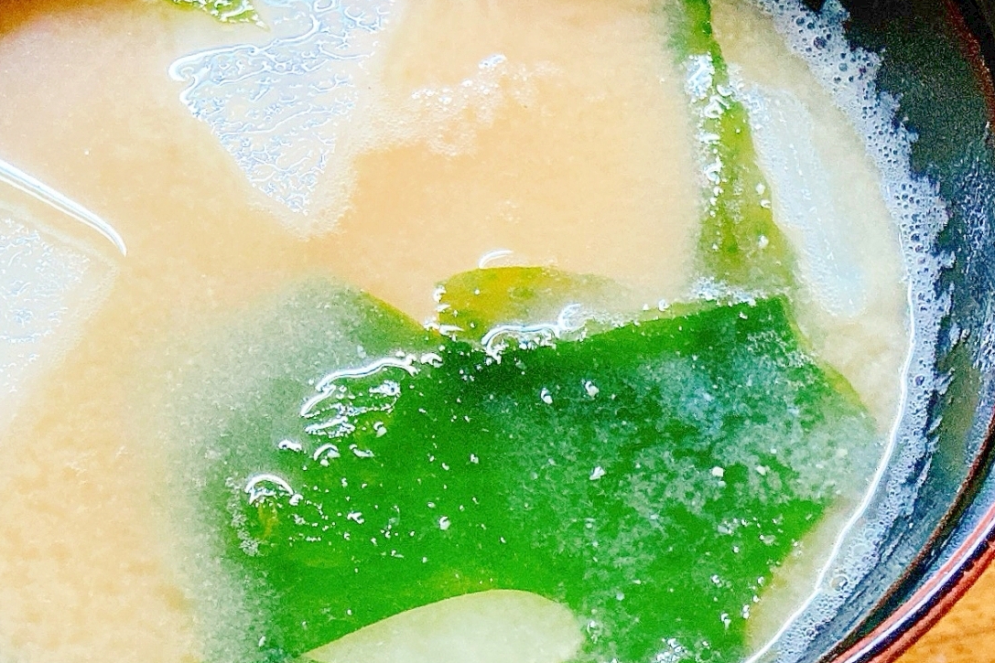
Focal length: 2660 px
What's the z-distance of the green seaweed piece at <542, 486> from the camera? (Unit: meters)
The depth is 0.215 metres.

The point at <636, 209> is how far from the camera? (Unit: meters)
About 0.231 metres.

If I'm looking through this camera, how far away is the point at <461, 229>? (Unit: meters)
Somewhere near 0.228 metres.

